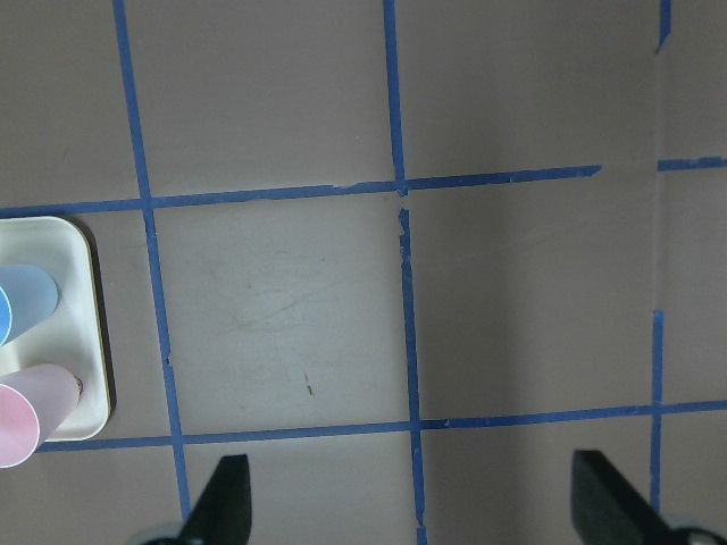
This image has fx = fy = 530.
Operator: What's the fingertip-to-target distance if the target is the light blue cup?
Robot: My estimate: 432 millimeters.
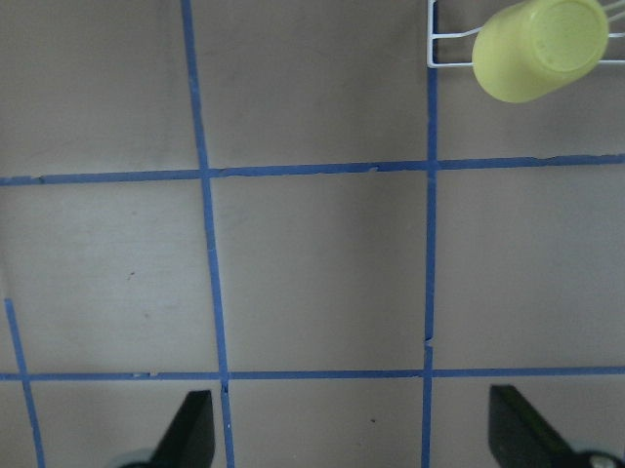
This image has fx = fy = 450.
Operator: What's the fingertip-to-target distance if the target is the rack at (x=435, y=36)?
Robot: My estimate: 381 millimeters.
